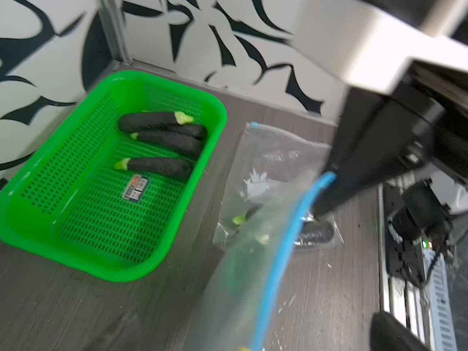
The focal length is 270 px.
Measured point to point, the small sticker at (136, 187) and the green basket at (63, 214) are 13 cm apart.
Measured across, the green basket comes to 26 cm.
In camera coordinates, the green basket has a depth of 48 cm.
